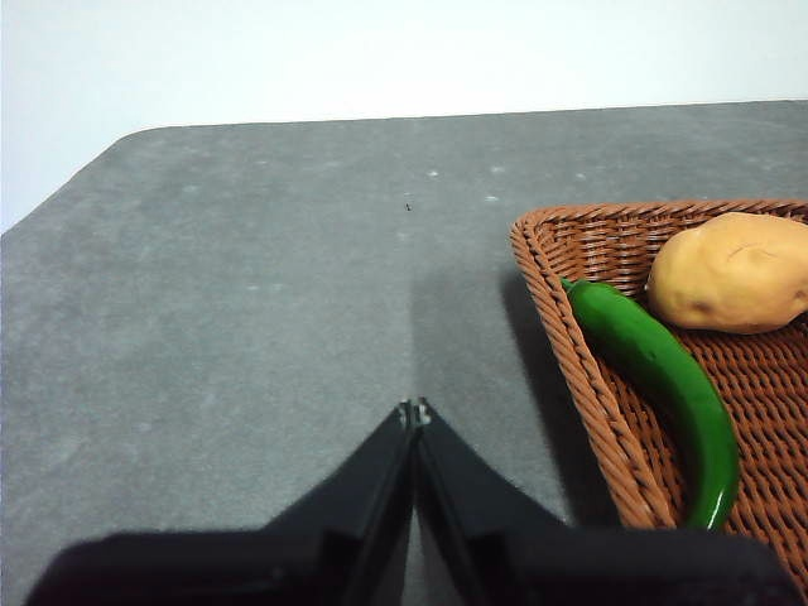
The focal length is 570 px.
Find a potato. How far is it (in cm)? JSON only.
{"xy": [730, 274], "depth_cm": 28.7}
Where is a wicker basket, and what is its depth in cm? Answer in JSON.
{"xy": [604, 243], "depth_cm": 35.1}
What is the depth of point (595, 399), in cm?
21.0
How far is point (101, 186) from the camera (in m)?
0.56
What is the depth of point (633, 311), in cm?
29.1
